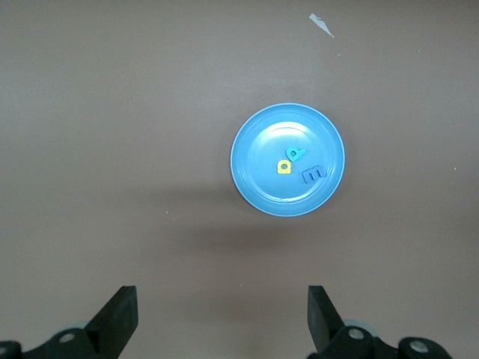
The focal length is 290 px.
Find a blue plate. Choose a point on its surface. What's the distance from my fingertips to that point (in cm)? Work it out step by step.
Where the fingertips would meet: at (223, 292), depth ≈ 16.4 cm
Blue plate: at (288, 149), depth ≈ 51.3 cm
Forward = object depth - fingertip depth = 51.3 - 16.4 = 34.9 cm
Right of the fingertips ≈ 9.3 cm
Down from the fingertips ≈ -12.1 cm
Distance = sqrt(forward^2 + right^2 + down^2) = sqrt(34.9^2 + 9.3^2 + (-12.1)^2) = 38.1 cm
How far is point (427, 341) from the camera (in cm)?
9.7
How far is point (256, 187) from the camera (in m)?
0.523
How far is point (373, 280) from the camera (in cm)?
56.1
